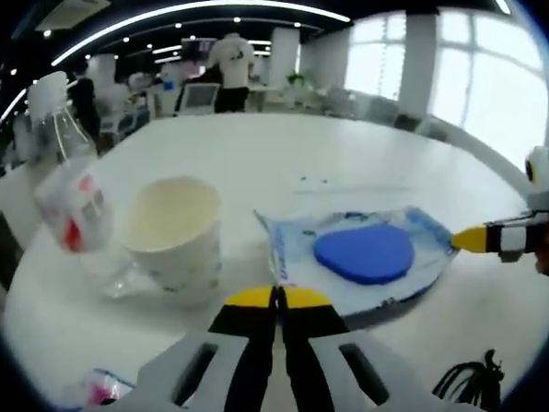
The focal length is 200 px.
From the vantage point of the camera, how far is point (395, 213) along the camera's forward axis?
217mm

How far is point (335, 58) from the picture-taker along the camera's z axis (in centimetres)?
357.9

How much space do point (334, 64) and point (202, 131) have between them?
484.1 centimetres

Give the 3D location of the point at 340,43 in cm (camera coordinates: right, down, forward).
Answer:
(156.4, -384.3, 325.1)

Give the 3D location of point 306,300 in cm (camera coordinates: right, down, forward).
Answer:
(1.6, 4.8, 8.9)

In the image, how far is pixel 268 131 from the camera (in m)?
0.521

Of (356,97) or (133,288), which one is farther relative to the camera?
(356,97)

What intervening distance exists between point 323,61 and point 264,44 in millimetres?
1723

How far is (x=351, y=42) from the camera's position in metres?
2.885

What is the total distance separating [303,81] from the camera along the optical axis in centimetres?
264.4

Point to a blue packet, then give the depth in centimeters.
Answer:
[365, 258], 15.3 centimeters

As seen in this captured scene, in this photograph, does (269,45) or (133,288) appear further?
(269,45)

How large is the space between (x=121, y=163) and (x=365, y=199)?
1.594 ft

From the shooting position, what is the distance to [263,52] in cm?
421.6

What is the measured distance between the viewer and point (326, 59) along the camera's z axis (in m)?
3.967

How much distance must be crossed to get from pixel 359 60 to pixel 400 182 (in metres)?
4.121

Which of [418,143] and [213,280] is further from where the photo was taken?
[418,143]

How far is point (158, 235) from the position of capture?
0.087 metres
